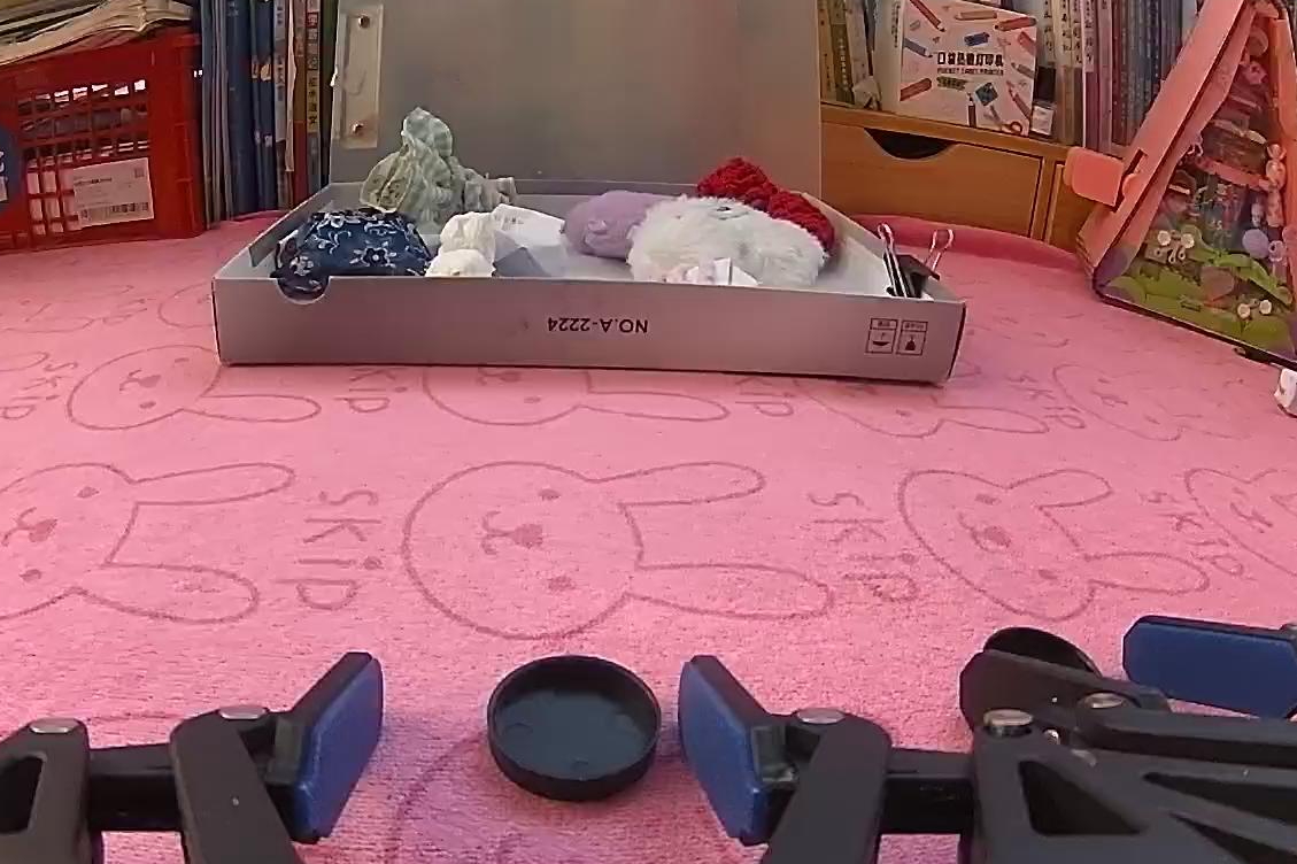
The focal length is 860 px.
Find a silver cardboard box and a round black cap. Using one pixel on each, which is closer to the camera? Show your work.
Silver cardboard box: pixel (592, 328), depth: about 31.2 cm
Round black cap: pixel (574, 726), depth: about 15.6 cm
Compare the depths: 15.6 < 31.2
Closer: round black cap
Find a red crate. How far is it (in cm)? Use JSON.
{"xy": [6, 155], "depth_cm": 49.1}
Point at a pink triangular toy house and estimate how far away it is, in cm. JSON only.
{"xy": [1224, 190], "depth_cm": 40.8}
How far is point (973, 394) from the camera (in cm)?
32.3
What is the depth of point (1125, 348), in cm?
39.6
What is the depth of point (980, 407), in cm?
31.2
